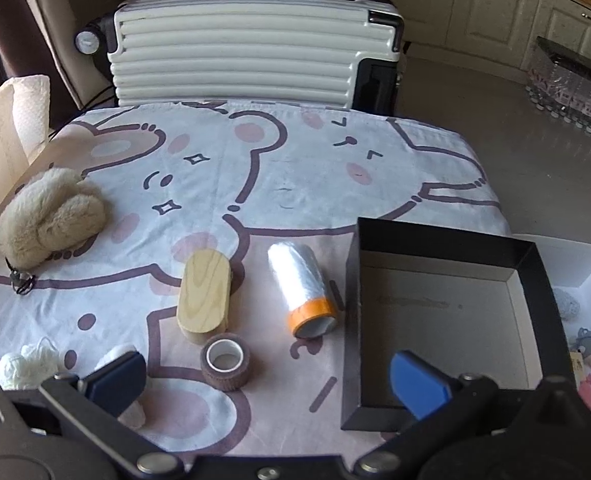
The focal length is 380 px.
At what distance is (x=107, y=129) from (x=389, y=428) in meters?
0.599

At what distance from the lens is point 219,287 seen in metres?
0.345

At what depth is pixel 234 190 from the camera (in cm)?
46.9

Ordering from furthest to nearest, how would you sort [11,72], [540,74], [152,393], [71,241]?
[540,74] → [11,72] → [71,241] → [152,393]

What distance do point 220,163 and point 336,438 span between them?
1.236 feet

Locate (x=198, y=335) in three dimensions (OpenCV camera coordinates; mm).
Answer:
(-85, 84, 317)

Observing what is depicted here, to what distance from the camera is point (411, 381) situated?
0.103m

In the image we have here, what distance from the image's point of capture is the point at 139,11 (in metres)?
0.491

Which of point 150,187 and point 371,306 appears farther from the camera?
point 150,187

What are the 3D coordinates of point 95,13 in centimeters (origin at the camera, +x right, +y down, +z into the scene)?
(-38.0, -45.1, 56.8)

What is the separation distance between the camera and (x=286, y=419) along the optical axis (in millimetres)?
288

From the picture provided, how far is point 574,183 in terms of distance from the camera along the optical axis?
875 mm

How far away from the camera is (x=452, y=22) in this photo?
118.4cm

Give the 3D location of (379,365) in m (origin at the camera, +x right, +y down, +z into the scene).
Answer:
(0.077, 0.112, 0.322)

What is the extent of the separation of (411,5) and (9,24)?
4.161 feet

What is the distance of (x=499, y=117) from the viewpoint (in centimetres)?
107.1

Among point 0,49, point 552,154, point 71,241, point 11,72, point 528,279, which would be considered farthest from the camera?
point 552,154

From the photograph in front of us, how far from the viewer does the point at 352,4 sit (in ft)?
1.679

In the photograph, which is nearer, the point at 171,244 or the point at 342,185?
the point at 171,244

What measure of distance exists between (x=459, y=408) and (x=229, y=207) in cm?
40.1

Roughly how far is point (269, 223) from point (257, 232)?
0.064 feet

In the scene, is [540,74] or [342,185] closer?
[342,185]

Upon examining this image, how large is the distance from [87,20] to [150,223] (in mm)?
455
